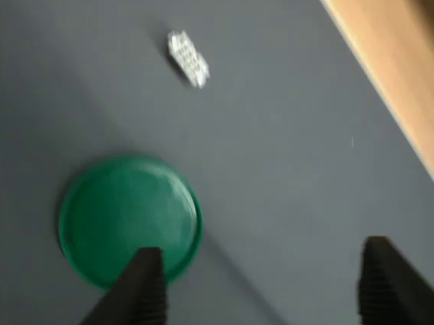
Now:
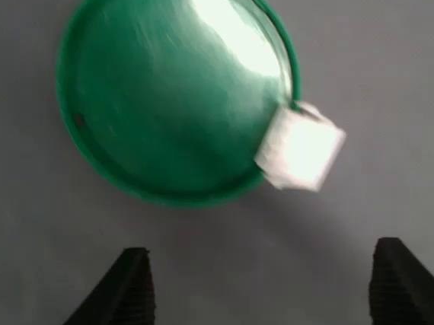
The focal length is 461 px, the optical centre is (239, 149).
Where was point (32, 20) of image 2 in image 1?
[51, 178]
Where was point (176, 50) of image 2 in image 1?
[135, 205]
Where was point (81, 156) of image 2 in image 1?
[64, 259]
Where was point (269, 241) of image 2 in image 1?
[170, 319]
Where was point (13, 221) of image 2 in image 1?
[9, 297]
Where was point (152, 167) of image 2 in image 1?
[108, 270]
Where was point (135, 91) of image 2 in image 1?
[107, 225]
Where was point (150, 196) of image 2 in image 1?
[104, 288]
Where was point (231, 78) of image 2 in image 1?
[163, 223]
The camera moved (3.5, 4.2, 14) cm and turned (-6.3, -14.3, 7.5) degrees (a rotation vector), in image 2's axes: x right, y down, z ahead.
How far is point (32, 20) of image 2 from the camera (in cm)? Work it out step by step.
Same point in image 1: (51, 178)
Lens distortion: small
With the camera's turn undone = (51, 178) rotated by (6.3, 14.3, -7.5) degrees = (177, 142)
Shift in x = 177 − 32 = 145 px
Pixels from centre = 177 − 239 = -62 px
Depth = (focal length × move right − pixels from centre × move ahead) ÷ shift = (461 × 3.5 − (-62) × 14) ÷ 145 = (1613.5 − (-868)) ÷ 145 = 2481.5 ÷ 145 = 17.1 cm
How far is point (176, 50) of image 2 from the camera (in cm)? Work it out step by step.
Same point in image 1: (135, 205)
Lens distortion: small
With the camera's turn undone = (135, 205) rotated by (6.3, 14.3, -7.5) degrees = (257, 158)
Shift in y = 158 − 50 = 108 px
Pixels from centre = 158 − 149 = 9 px
Depth = (focal length × move down − pixels from centre × move ahead) ÷ shift = (461 × 4.2 − 9 × 14) ÷ 108 = (1936.2 − 126) ÷ 108 = 1810.2 ÷ 108 = 16.8 cm
